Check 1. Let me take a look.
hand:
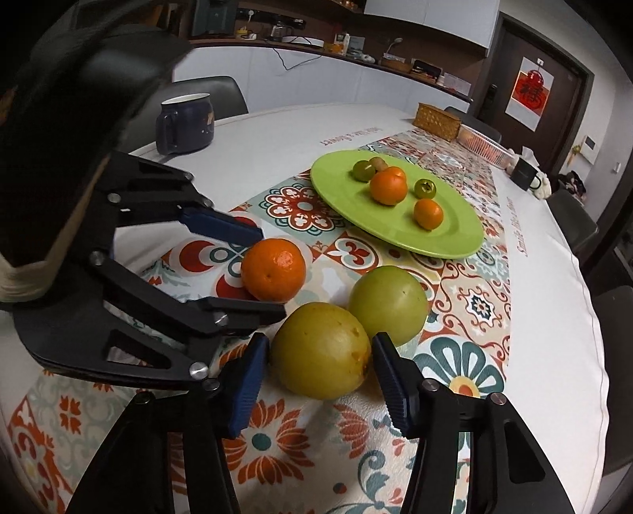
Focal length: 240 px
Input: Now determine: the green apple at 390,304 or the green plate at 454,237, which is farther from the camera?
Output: green plate
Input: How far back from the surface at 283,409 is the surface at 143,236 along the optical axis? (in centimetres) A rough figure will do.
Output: 6
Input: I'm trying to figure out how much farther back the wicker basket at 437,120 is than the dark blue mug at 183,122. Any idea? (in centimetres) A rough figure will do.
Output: 41
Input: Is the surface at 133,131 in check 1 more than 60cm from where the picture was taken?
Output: No
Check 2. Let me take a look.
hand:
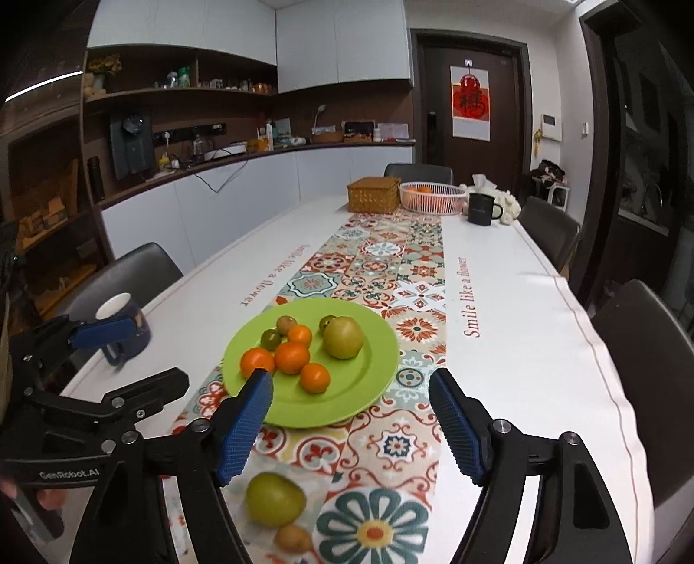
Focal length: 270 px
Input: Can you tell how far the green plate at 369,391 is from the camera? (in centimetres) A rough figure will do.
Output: 26
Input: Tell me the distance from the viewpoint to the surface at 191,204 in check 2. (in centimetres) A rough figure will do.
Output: 104
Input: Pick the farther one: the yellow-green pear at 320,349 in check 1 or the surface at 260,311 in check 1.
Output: surface at 260,311 in check 1
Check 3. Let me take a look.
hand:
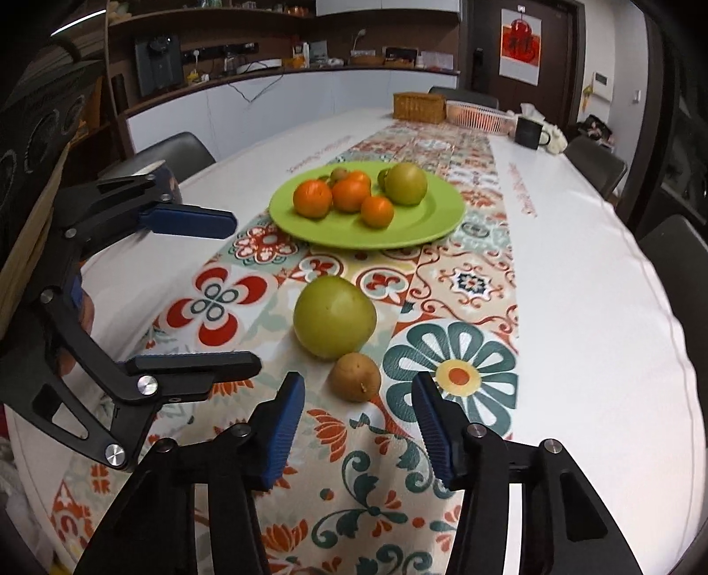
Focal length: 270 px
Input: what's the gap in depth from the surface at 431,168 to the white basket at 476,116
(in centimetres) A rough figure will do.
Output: 26
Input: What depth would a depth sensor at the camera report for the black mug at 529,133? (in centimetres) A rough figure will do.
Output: 58
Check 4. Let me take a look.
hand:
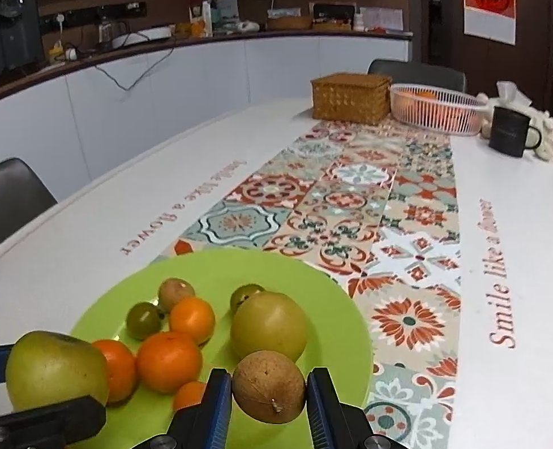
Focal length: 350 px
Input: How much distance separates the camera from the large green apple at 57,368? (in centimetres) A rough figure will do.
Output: 11
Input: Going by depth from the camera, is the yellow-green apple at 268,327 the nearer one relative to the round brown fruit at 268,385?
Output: No
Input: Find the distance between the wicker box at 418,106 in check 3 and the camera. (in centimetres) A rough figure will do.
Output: 69
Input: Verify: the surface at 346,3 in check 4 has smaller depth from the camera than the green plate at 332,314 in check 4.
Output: No
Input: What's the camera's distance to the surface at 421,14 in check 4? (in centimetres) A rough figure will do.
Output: 162
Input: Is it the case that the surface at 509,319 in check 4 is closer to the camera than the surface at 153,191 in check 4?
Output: Yes
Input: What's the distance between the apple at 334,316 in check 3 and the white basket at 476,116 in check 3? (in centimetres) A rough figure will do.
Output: 89
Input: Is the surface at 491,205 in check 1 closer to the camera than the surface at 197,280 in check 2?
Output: Yes
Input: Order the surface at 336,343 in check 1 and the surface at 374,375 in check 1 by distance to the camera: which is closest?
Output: surface at 336,343 in check 1
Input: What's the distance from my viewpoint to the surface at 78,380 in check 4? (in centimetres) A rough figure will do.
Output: 11
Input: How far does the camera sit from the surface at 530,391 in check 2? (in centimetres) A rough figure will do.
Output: 26
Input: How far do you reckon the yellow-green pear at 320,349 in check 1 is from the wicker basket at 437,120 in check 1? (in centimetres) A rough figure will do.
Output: 90
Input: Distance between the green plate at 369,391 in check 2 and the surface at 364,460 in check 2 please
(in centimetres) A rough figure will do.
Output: 7
